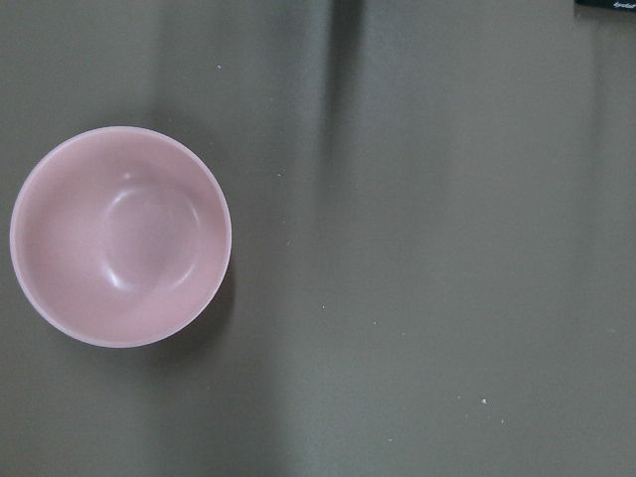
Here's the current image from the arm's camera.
So how far away from us is the point at <246, 137> in this picture?
~0.340 m
Work out how far the point at <34, 439> is from the point at <180, 16>.
~0.327 m
Does the point at <299, 220> fall at a range of less than 0.2 m from the camera? Reply YES or NO.
NO
